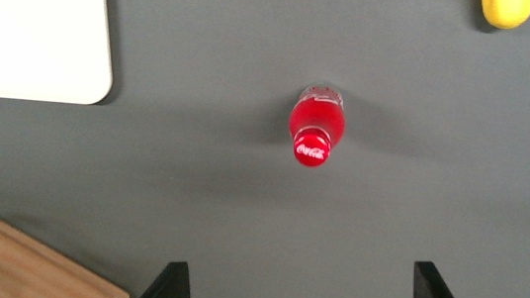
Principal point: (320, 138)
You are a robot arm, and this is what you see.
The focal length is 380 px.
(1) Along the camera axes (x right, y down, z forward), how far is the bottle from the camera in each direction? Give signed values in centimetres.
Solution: (-0.3, -1.7, 30.9)
